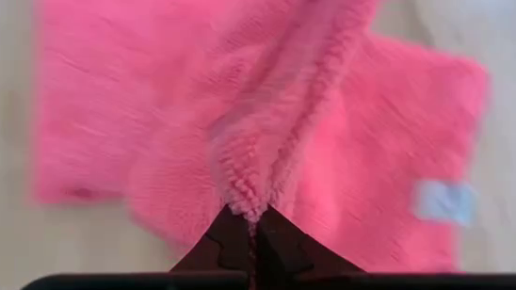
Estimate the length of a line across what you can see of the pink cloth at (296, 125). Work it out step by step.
Physical size ≈ 26.8 cm
Endpoints: (36, 118), (475, 130)
Size in the image = √((475 - 36)² + (130 - 118)²) = 439 px
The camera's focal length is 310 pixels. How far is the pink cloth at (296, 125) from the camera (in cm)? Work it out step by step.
Distance = focal length × physical size / size in the image = 310 × 26.8 / 439 = 18.9 cm
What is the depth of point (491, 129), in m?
0.19
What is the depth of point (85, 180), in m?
0.18
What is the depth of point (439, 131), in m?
0.18
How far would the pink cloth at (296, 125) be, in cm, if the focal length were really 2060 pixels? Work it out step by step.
Distance = focal length × physical size / size in the image = 2060 × 26.8 / 439 = 125.8 cm
